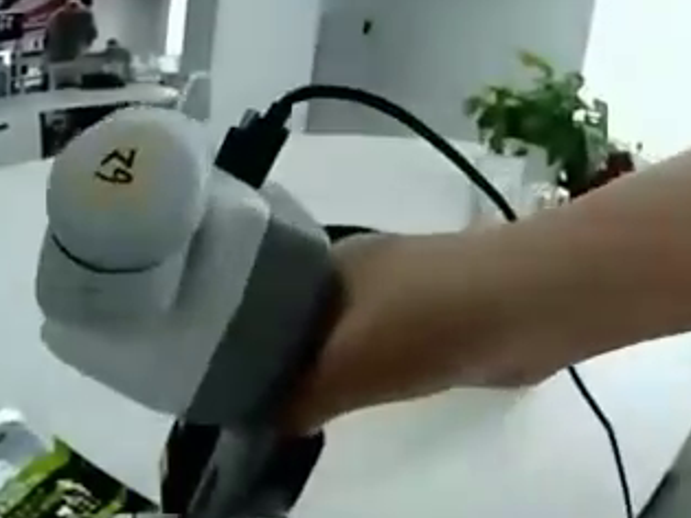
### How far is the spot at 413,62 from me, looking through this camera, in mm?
3081 millimeters.

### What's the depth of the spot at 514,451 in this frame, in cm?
31.4 centimeters.

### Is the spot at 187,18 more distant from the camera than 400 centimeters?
No.

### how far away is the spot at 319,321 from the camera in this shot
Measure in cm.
12.6 centimeters.

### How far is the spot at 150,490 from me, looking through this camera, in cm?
24.0 centimeters.

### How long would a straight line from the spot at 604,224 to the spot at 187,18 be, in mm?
3407 millimeters.

